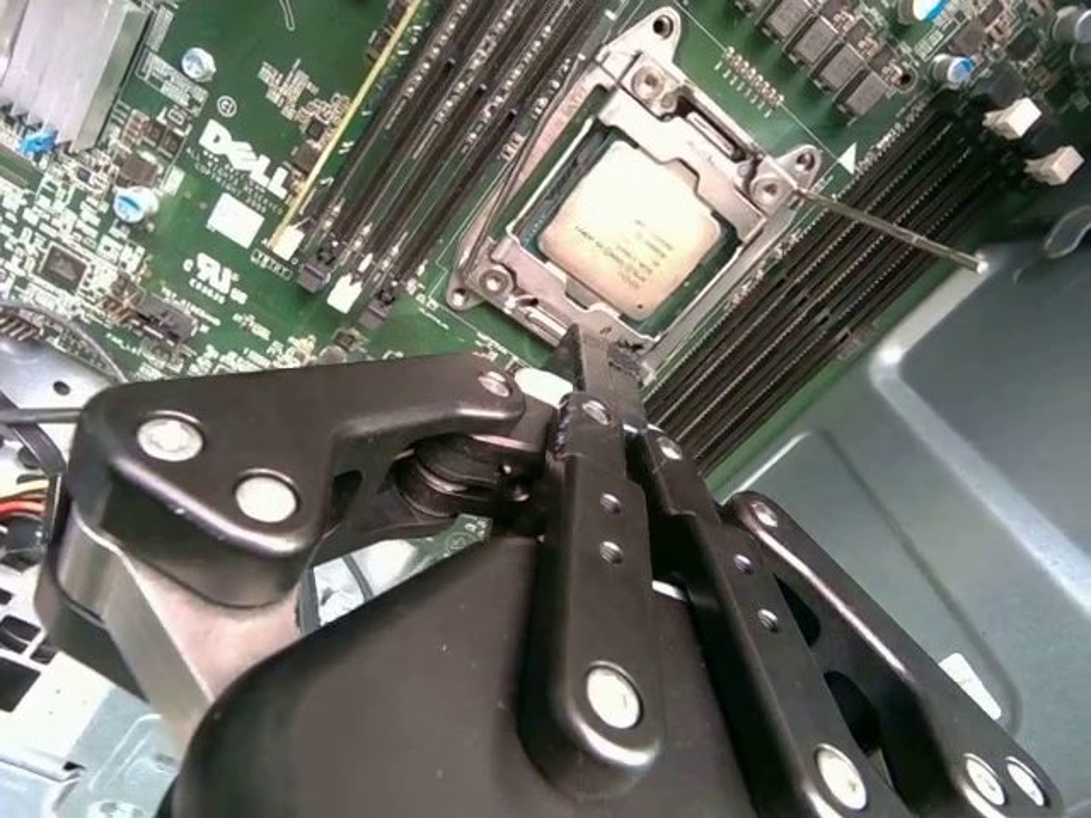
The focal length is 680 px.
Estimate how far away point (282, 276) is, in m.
0.208
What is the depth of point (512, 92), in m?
0.182
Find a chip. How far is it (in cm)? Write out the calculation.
Location: (634, 230)
Opposite edges: (576, 186), (688, 276)
Apparent span = √((688 − 576)² + (276 − 186)²) = 144 px
Real span ≈ 4.3 cm
Depth = focal length × real span / apparent span = 680 × 4.3 / 144 = 20.3 cm
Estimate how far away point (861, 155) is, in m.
0.193
